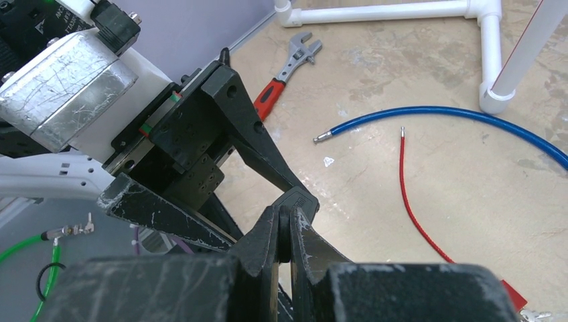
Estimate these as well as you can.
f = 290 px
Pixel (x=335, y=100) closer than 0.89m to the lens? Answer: yes
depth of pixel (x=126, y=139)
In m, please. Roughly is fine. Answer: 0.16m
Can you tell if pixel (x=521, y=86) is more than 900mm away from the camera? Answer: no
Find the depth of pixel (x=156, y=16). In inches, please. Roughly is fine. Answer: 22in
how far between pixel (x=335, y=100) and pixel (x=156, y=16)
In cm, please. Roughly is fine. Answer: 38cm
